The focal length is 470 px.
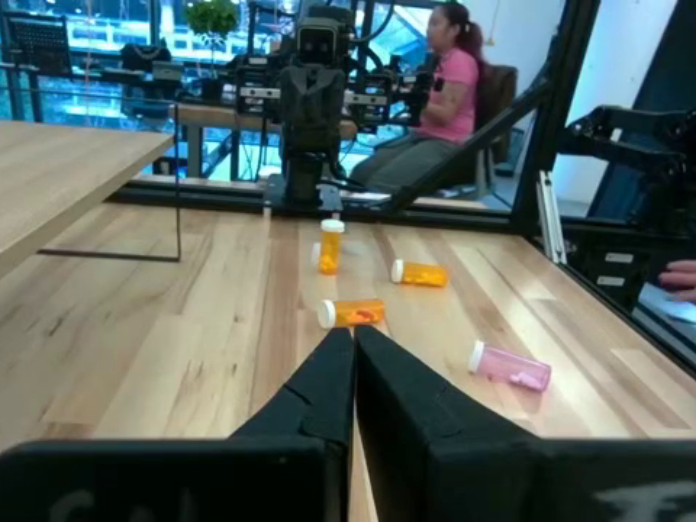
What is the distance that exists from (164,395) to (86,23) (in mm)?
4549

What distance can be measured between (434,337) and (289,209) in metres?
0.359

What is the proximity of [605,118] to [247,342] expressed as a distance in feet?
2.155

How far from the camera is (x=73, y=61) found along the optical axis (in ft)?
12.765

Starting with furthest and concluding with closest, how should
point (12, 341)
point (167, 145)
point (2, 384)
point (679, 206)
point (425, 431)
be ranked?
point (679, 206) → point (167, 145) → point (12, 341) → point (2, 384) → point (425, 431)

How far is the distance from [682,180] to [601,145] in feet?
0.476

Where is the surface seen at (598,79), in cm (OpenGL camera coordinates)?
(168.1, 123.1, -332.0)

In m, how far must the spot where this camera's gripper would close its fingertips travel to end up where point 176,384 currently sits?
0.288

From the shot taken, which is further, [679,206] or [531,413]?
[679,206]

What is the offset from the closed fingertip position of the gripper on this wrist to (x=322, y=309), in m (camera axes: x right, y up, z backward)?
(-0.026, -0.028, -0.353)

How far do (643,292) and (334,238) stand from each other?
64.0 centimetres

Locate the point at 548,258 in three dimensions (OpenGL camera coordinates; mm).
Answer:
(294, 3, -720)

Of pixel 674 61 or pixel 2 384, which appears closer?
pixel 2 384

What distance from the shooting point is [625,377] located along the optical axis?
1.462 feet

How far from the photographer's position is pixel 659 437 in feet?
1.236

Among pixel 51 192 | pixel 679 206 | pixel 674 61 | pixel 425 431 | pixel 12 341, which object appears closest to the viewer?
pixel 425 431

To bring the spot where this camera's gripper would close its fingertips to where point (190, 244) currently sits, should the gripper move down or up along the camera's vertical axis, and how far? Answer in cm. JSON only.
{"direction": "up", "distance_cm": 4.2}

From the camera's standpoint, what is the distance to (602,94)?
3260 mm

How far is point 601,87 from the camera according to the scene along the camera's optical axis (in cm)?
328.5

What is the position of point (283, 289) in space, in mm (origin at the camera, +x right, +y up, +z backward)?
(-73, -32, -520)

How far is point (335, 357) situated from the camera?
0.086 m

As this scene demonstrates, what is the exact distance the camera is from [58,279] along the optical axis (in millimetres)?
474

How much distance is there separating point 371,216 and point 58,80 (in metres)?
4.379

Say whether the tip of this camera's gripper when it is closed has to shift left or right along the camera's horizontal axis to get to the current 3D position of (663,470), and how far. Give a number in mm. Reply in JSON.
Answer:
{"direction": "right", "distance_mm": 23}

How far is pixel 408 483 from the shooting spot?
0.067 meters

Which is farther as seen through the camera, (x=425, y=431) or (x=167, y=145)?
(x=167, y=145)

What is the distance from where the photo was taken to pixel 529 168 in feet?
2.513
